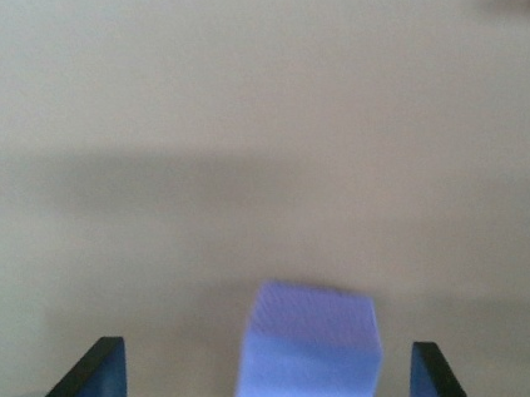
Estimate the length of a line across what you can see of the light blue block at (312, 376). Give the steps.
True size ≈ 5.7 cm
Opposite edges: (240, 364), (375, 388)
Size in the image = √((375 - 240)² + (388 - 364)²) = 137 px
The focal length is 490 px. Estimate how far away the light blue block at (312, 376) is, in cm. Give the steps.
Depth = focal length · true size / size in the image = 490 · 5.7 / 137 = 20.4 cm
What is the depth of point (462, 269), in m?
0.252
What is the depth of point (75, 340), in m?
0.284
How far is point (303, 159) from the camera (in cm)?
24.3
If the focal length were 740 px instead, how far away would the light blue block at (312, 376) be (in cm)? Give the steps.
Depth = focal length · true size / size in the image = 740 · 5.7 / 137 = 30.8 cm
